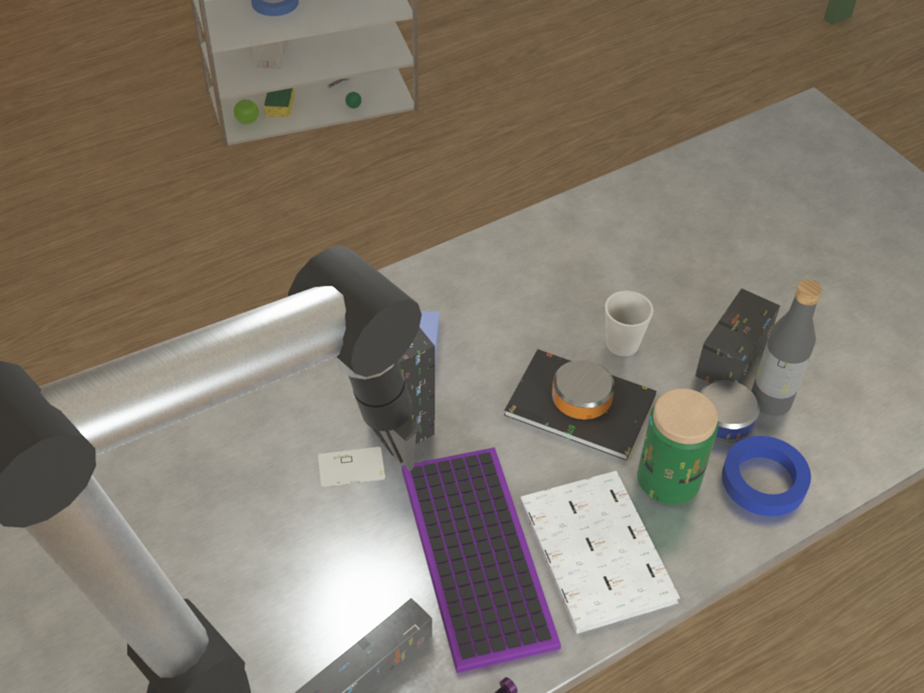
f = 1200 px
Query: the book seen at (589, 433) further than 1.2 m from cam
Write 1 for yes and 0 for no.
Result: 1
Query: closer one? the can seen at (583, 390) / the spot at pixel (685, 627)
Reply in plain English.
Result: The can seen at (583, 390).
Query: What's the z-distance of the cup seen at (626, 321) from the camera? Round it. Reply in plain English.
Result: About 1.8 m from the camera.
Query: Of the bottle seen at (788, 353) and the spot at pixel (201, 158), which has the smaller depth? Reply in plain English.
Result: Going with the bottle seen at (788, 353).
Query: What's the distance to the spot at pixel (372, 651) from the camera position? Round it. Reply in plain English.
Result: Somewhere near 1.4 m.
Query: Let me know the depth of the spot at pixel (534, 629). Round it. Reply in plain English.
Result: Around 1.5 m.
